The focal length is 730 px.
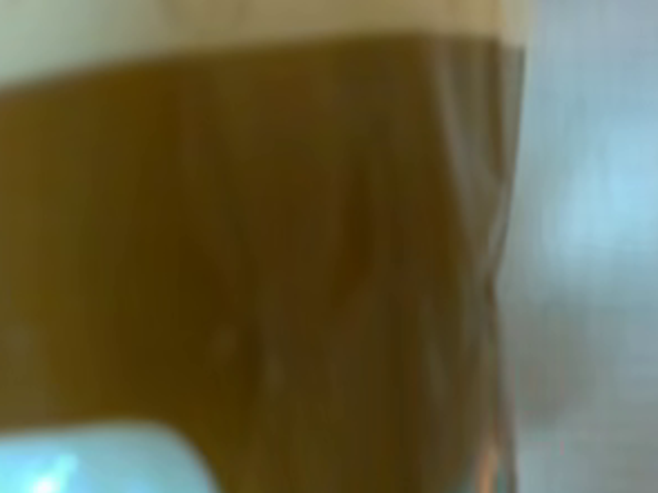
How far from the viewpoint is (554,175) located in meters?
0.320

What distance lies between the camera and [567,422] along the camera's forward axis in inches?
12.41

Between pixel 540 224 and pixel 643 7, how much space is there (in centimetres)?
10.1

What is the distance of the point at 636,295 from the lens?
1.009 feet

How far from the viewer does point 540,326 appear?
0.320 metres

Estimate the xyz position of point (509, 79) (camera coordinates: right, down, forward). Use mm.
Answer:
(81, -75, 327)

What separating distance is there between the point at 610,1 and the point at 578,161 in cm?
7.0

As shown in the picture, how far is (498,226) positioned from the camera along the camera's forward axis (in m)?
0.327

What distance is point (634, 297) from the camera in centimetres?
30.8

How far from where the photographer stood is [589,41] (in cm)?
31.6

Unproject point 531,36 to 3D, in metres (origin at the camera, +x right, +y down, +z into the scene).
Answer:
(0.090, -0.093, 0.324)

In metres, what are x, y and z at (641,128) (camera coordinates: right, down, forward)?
(0.134, -0.050, 0.309)

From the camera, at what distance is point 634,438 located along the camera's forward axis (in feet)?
1.005

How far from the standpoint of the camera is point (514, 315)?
1.061ft
